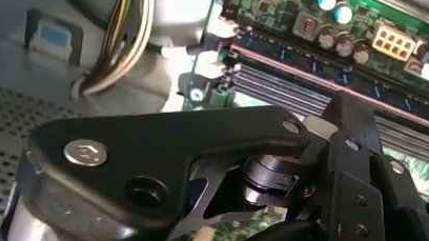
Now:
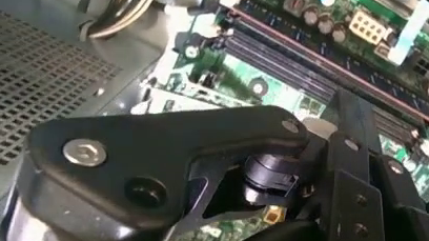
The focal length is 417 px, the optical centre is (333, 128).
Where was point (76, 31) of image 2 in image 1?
[68, 89]
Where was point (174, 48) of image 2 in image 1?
[178, 92]
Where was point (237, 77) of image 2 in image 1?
hidden
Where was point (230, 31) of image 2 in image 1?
[237, 66]
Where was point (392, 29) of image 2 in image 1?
[423, 41]
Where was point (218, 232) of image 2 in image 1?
out of view
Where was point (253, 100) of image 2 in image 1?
hidden
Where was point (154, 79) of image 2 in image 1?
hidden
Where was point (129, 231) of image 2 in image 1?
on the gripper
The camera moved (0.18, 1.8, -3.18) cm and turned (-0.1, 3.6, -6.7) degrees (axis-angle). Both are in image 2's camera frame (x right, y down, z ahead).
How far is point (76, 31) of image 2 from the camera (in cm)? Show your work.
Same point in image 1: (68, 89)
Lens distortion: small
Corrected for the turn = (68, 89) rotated by (0.1, -3.6, 6.7) degrees = (36, 53)
Disparity in x = 36 - 76 = -40 px
Pixels from centre = 36 - 333 = -297 px
Depth = (focal length · move right - pixels from centre · move ahead) / disparity = (417 · 0.18 - (-297) · (-3.18)) / (-40) = (75.06 - 944.46) / (-40) = -869.4 / (-40) = 21.7 cm
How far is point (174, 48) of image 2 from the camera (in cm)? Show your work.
Same point in image 1: (178, 92)
Lens distortion: small
Corrected for the turn = (178, 92) rotated by (0.1, -3.6, 6.7) degrees = (153, 70)
Disparity in y = 70 - 48 = 22 px
Pixels from centre = 70 - 128 = -58 px
Depth = (focal length · move down - pixels from centre · move ahead) / disparity = (417 · 1.8 - (-58) · (-3.18)) / 22 = (750.6 - 184.44) / 22 = 566.16 / 22 = 25.7 cm
